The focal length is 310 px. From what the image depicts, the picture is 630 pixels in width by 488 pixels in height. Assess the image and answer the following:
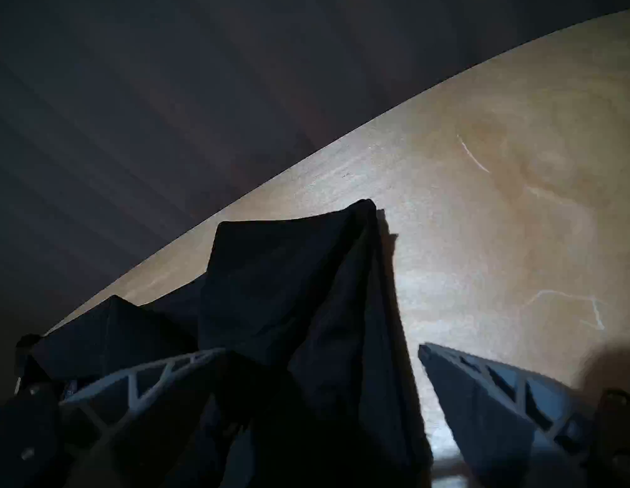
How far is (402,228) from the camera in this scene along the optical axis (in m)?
0.157

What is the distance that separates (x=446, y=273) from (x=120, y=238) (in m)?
1.233

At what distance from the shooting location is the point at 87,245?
1108 mm

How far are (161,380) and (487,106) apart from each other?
8.13 inches

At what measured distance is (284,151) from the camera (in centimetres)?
86.9

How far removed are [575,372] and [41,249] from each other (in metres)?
1.586

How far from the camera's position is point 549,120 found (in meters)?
0.139

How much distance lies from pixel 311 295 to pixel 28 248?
1535 mm

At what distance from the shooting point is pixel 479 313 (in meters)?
0.113

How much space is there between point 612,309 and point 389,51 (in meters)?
0.740

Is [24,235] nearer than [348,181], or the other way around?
[348,181]

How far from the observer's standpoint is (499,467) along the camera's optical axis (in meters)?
0.063

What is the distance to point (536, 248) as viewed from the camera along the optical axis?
0.113 meters

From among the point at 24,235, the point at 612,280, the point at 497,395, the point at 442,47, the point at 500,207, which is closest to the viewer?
the point at 497,395

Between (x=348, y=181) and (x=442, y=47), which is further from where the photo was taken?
(x=442, y=47)

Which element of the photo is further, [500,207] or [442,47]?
[442,47]

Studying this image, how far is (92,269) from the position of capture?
4.011 ft

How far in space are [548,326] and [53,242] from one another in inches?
58.59

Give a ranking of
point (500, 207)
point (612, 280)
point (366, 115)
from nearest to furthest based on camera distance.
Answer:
point (612, 280) → point (500, 207) → point (366, 115)

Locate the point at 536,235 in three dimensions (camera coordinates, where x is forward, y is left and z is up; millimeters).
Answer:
(115, -91, 5)

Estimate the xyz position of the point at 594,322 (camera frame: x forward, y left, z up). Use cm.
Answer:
(8.7, -9.6, -2.5)

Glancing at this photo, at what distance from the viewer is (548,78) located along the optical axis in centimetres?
15.4

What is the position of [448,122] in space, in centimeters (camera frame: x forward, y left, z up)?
(18.0, -8.1, 7.5)
